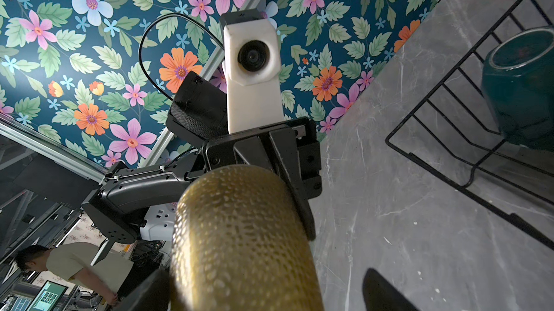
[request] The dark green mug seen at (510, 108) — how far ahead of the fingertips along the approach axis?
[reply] 17.0 cm.
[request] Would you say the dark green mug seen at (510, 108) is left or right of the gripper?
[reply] Right.
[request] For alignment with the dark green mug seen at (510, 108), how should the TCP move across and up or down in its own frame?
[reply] Right by 27.2 cm; up by 3.1 cm.
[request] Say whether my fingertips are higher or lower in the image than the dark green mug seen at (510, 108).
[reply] Lower.
